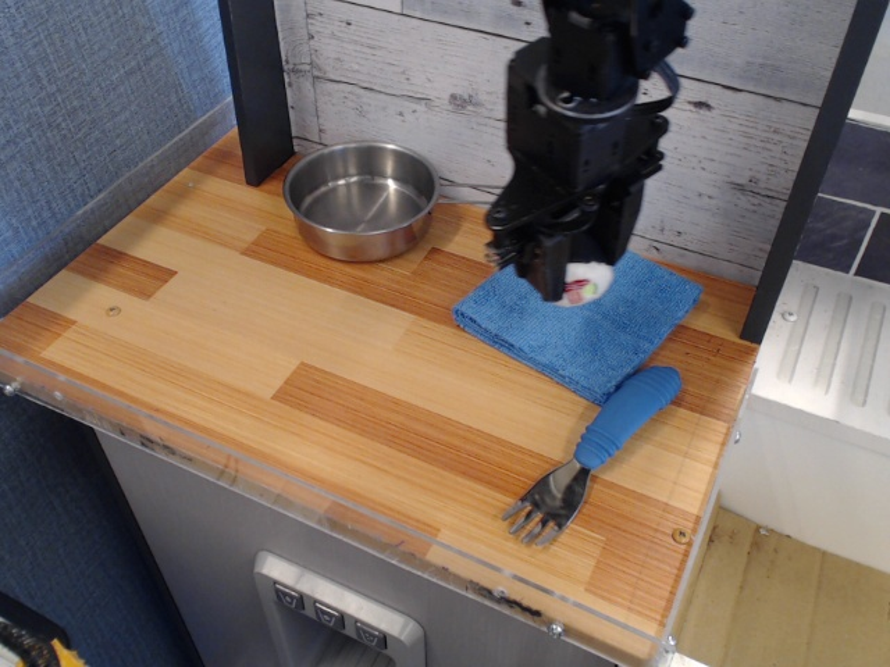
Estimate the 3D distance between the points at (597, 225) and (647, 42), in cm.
12.5
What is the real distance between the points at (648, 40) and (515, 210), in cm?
8.6
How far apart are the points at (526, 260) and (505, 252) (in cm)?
4.1
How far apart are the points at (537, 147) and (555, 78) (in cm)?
3.9
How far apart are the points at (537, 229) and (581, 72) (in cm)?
7.3
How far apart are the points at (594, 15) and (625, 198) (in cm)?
10.4
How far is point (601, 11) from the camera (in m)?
0.302
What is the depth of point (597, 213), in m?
0.411
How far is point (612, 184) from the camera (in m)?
0.386
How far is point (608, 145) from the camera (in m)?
0.350
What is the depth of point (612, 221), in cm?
40.4
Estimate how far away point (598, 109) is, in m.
0.322
